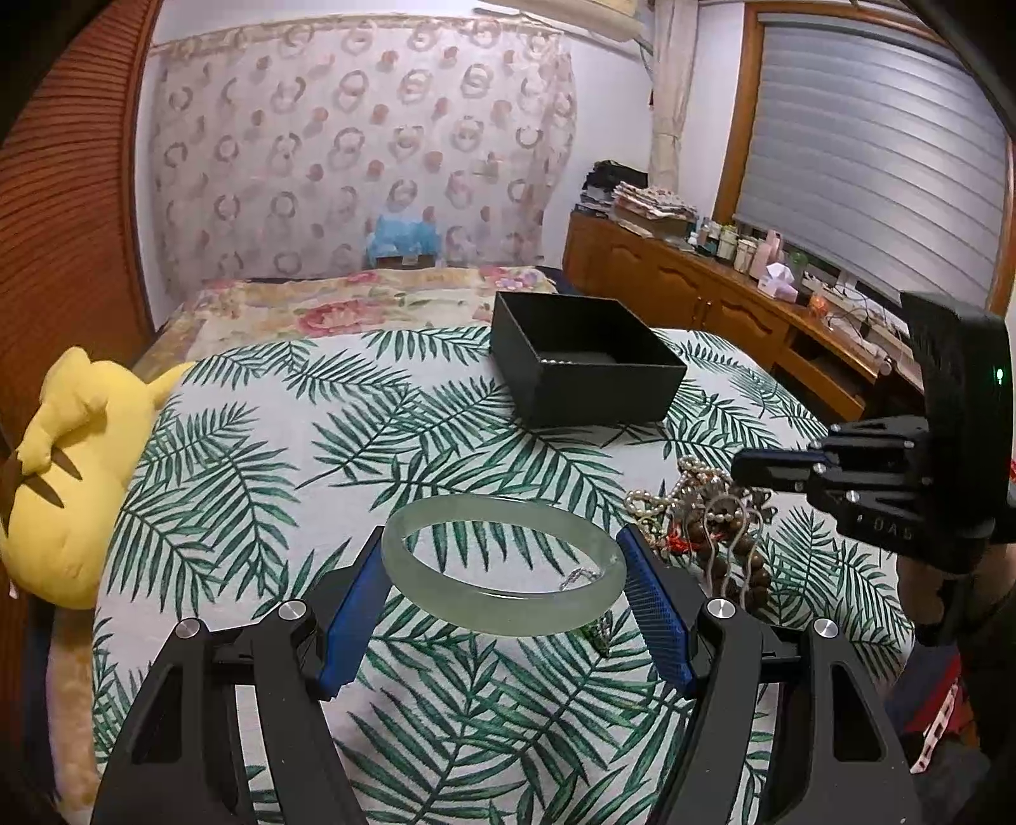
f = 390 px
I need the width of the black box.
roughly 156 millimetres
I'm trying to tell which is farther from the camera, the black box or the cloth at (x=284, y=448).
the black box
